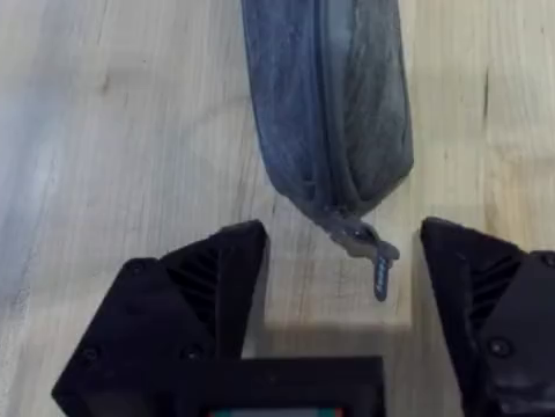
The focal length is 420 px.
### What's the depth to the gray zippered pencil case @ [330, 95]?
5.8 in, roughly.

